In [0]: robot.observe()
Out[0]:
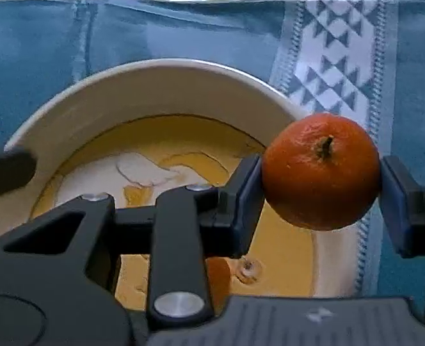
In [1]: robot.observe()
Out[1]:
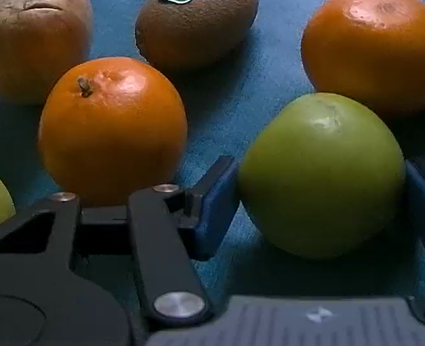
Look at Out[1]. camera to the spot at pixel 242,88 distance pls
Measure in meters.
0.221
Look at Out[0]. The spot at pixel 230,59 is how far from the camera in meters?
0.301
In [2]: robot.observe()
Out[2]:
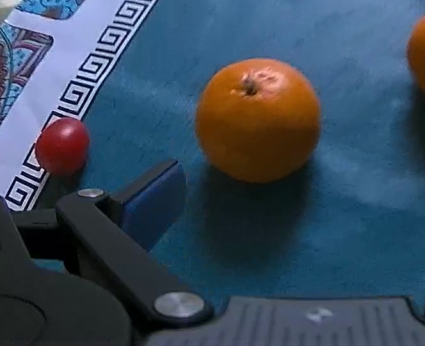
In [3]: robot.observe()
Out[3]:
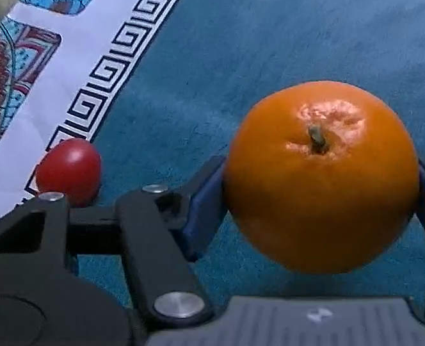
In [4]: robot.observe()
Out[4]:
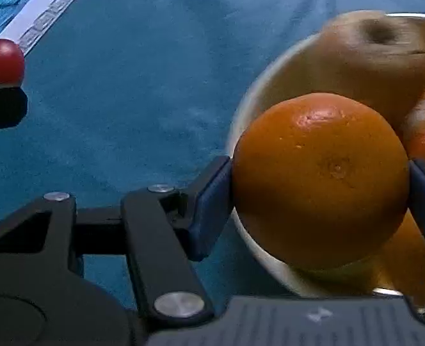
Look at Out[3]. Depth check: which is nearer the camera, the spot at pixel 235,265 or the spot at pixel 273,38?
spot at pixel 235,265
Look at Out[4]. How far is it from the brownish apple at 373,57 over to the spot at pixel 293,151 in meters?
0.155
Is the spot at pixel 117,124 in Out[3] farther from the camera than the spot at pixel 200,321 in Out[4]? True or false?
true
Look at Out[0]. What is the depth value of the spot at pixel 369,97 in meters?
0.257
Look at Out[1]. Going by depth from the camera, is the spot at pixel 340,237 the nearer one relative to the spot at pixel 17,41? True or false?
true
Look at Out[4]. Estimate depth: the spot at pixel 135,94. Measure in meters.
0.375
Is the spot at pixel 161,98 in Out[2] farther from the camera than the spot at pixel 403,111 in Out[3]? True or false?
true
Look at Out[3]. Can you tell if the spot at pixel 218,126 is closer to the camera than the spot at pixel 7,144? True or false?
true
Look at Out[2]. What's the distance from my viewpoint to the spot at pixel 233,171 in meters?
0.234
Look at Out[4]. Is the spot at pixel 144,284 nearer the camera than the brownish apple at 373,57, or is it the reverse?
spot at pixel 144,284
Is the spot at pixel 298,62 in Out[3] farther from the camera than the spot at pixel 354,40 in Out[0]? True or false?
false
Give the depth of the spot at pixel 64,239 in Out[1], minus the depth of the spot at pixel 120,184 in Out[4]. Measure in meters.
-0.252
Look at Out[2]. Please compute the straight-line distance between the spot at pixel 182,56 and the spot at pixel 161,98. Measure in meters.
0.034
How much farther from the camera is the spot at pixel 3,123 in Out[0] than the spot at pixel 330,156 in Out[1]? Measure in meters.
0.207
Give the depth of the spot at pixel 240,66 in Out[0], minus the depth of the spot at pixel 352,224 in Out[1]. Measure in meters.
0.173
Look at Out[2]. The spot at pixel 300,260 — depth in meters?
0.229
